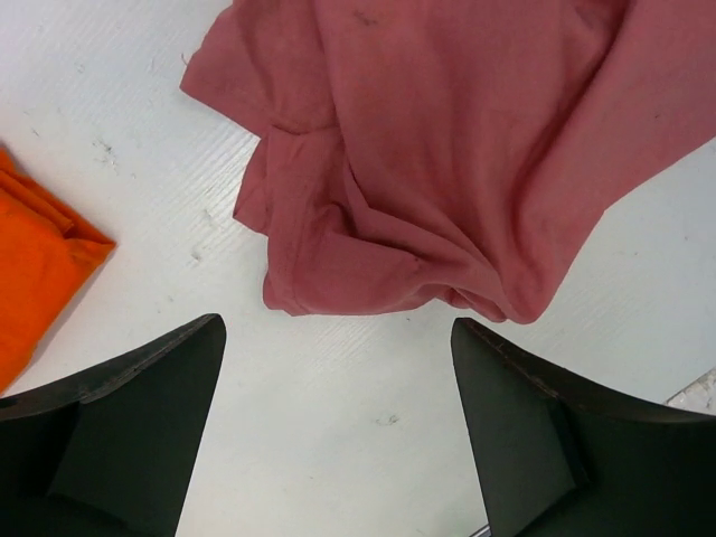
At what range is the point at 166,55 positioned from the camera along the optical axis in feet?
0.849

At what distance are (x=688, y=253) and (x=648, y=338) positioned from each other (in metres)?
0.067

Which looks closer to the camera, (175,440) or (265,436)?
(175,440)

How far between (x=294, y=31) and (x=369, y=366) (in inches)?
8.89

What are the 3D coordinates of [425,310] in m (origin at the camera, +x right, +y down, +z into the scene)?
(0.051, 0.025, 0.313)

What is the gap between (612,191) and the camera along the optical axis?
0.273m

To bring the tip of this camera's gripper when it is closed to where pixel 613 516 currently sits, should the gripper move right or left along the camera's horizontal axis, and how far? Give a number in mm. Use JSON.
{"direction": "right", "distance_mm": 45}

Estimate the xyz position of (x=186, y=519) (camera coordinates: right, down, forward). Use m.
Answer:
(-0.143, 0.208, 0.369)

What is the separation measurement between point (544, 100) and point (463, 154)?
0.154ft

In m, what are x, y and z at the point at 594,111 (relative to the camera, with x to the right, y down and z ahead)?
(0.121, -0.082, 0.217)

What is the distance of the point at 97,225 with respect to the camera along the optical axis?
28.9 centimetres

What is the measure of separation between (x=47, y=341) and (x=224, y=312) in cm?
13.3

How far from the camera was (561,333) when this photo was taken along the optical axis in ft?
1.052

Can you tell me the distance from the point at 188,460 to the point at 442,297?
0.602ft

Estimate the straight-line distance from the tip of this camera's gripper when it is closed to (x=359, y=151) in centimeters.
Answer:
12.4

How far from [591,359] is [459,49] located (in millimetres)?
243

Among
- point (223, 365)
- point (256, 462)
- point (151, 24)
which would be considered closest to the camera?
point (151, 24)

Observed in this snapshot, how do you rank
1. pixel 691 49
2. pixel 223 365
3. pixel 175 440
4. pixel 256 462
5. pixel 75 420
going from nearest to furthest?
pixel 75 420, pixel 175 440, pixel 691 49, pixel 223 365, pixel 256 462

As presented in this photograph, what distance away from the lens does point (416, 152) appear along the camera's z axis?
0.245 metres

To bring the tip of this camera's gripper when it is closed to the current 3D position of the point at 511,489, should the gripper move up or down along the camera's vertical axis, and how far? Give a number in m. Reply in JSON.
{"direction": "down", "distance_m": 0.031}

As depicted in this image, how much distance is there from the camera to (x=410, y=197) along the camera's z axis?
24.0 centimetres

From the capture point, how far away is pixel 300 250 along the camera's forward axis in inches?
10.36

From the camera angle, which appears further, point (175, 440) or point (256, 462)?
point (256, 462)

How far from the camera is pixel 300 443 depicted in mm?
346

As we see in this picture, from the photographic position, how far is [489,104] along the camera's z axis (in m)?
0.218

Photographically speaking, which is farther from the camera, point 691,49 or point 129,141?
point 129,141

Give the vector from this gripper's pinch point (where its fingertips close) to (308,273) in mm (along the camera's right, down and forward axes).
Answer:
(-21, -18, 111)
